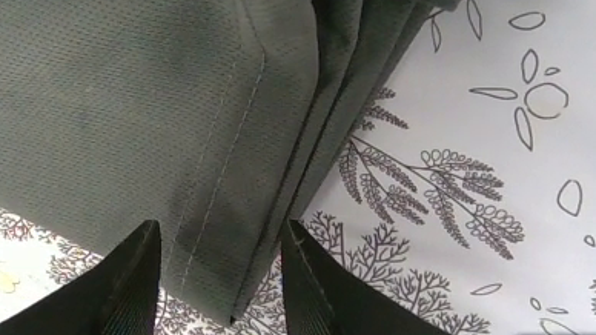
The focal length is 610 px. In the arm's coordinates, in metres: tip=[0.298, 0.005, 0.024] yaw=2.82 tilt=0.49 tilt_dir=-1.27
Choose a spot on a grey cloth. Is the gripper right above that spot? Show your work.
Grey cloth: at (106, 3)
Where the gripper would land: (222, 228)
Offset right in the image ≈ -0.028 m
Offset up in the image ≈ 0.054 m
Image right, in the arm's axes = (cos(yaw), sin(yaw)) = (cos(2.82), sin(2.82)) = (-0.949, 0.316)
Image up, in the arm's axes = (-sin(yaw), cos(yaw)) = (-0.316, -0.949)
Move = offset right · image right + offset up · image up = -0.028 · (-0.949, 0.316) + 0.054 · (-0.316, -0.949) = (0.010, -0.060) m
New position = tip + move = (0.298, 0.005) + (0.010, -0.060) = (0.308, -0.055) m
Length of the move = √(0.010² + (-0.060)²) = 0.061 m
Lined up (within 0.02 m)? 0.061 ≥ 0.02, so no
